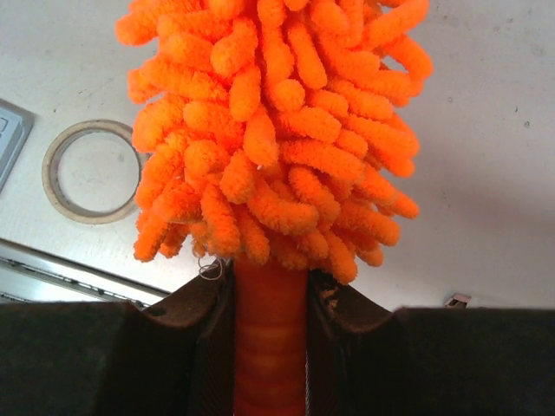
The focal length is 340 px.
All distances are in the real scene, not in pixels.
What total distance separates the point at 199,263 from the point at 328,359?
0.25 metres

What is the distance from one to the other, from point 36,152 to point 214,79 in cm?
29.5

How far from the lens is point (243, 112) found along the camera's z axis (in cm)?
8.8

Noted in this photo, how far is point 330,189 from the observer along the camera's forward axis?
102 mm

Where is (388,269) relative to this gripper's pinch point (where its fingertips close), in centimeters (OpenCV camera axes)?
(10.5, 3.6, 16.5)

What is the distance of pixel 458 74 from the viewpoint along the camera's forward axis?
12.64 inches

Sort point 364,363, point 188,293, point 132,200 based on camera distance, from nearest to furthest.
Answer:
point 364,363
point 188,293
point 132,200

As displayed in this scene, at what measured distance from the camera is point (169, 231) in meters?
0.10

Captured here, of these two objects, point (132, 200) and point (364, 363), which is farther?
point (132, 200)

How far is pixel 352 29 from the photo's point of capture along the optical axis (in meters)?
0.09

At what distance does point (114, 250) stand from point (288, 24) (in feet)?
0.90

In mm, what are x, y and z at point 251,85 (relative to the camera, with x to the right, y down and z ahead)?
(-6, -33, 89)

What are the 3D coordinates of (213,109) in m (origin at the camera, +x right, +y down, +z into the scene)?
(-0.016, -0.027, 0.089)

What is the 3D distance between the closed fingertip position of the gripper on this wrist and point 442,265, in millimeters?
230

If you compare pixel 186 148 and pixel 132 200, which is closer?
pixel 186 148

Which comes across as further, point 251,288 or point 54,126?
point 54,126

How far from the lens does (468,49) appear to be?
0.32 meters

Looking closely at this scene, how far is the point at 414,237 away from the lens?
31.6 centimetres

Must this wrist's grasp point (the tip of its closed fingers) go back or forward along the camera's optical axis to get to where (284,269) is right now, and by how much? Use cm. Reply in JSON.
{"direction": "back", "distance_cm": 4.4}

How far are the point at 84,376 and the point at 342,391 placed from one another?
0.04 m

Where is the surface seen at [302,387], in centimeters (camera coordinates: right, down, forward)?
(0.8, 5.8, 11.3)

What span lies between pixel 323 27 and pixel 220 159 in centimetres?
4.4

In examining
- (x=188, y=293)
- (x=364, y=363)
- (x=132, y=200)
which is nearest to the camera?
(x=364, y=363)

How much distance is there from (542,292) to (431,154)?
166mm

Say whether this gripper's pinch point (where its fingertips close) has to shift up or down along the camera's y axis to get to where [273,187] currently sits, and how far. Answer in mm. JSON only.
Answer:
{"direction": "up", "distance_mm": 24}

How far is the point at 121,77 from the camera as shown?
311mm

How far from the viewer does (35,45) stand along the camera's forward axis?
12.20 inches
